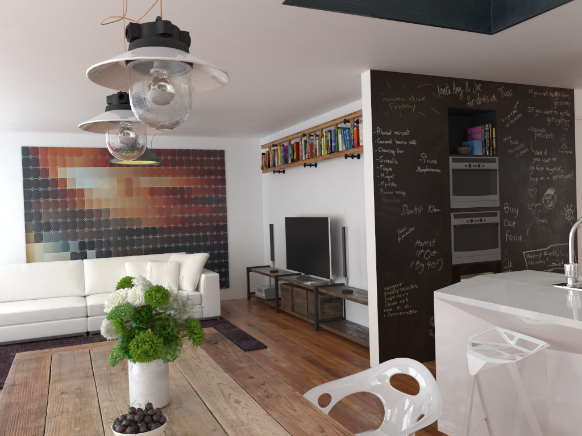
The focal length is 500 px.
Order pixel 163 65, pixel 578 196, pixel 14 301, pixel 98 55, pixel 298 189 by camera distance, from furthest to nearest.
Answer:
pixel 298 189 > pixel 14 301 > pixel 578 196 > pixel 98 55 > pixel 163 65

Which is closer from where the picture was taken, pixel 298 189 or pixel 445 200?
pixel 445 200

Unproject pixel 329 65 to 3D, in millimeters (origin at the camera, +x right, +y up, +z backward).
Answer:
(305, 1211, -4001)

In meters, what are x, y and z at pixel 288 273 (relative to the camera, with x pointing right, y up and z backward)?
(-0.03, -0.75, -6.75)

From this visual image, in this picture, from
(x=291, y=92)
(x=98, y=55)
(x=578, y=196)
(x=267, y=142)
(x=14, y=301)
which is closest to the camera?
(x=98, y=55)

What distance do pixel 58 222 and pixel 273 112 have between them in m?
3.35

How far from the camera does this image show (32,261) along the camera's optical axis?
22.0 feet

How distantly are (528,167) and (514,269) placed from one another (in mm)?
1009

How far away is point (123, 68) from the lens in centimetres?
140

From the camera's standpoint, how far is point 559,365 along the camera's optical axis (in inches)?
91.1

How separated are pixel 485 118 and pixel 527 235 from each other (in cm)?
121

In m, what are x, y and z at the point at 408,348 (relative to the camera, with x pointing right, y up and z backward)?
(1.01, -1.12, -4.32)

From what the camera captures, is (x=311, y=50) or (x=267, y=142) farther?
(x=267, y=142)

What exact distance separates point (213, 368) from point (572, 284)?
196cm

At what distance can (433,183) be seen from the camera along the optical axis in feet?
14.5

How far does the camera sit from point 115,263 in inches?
253

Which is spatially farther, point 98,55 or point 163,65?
point 98,55

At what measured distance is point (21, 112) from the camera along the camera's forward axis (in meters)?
5.39

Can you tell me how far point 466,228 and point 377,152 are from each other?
115cm

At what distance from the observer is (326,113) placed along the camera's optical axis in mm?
5998

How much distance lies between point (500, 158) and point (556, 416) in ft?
9.58

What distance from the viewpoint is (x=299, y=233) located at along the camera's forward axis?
20.9 feet

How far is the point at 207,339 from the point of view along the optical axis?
2.55 m
